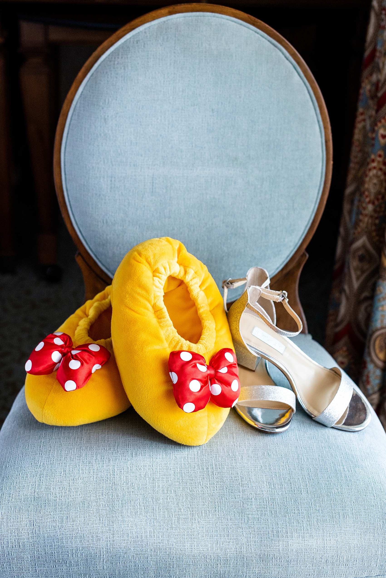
What depth does the camera see the oval chair back located at (195, 147) at? Tell me briefly.

About 0.915 m from the camera.

How far away does the pair of yellow slippers located at (142, 350) sit from the point where this was shot? Tell me briefly.

Estimated at 0.727 m.

depth from camera for the red polka dot bow located at (66, 360)
Answer in a sentence.

The depth is 0.732 m.

Can you tell how far the dark wooden furniture leg located at (40, 130) is from the camera? Tell me briefly.

Estimated at 1.610 m.

Is it more than 0.5 m from the camera to the spot at (188, 172)? Write 1 for yes and 0 for no.

1

I want to know how far the spot at (147, 219) is from the camera. Tell me briefly.

Somewhere near 0.930 m.

What's the depth to the spot at (336, 31)? Tell me briefly.

1.616 m or so.

Need depth of the spot at (308, 162) from the camera. Answer in a sentence.

I'd say 0.930 m.

